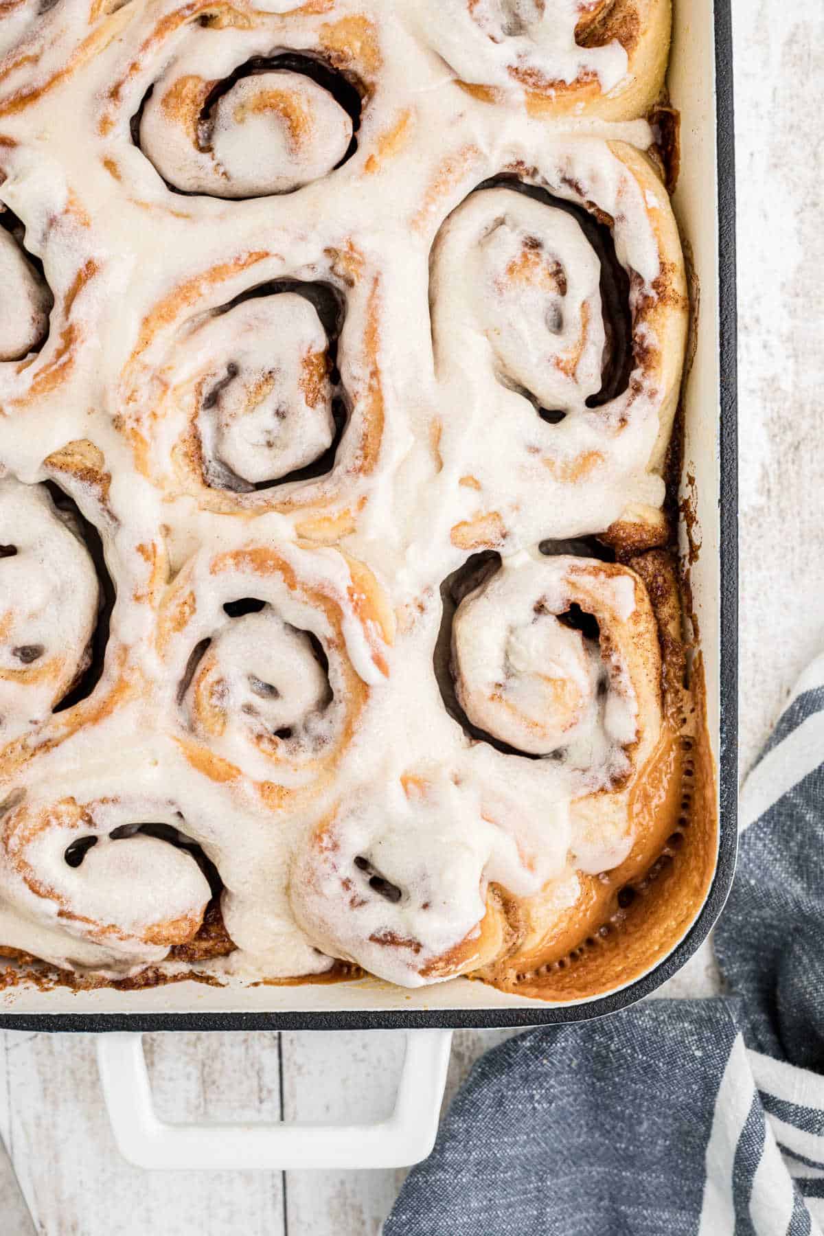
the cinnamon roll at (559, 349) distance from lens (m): 0.464
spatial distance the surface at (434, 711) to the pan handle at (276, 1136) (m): 0.136
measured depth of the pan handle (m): 0.507
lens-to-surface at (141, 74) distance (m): 0.459
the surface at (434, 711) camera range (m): 0.469
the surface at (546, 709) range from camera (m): 0.463
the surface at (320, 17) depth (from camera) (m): 0.459
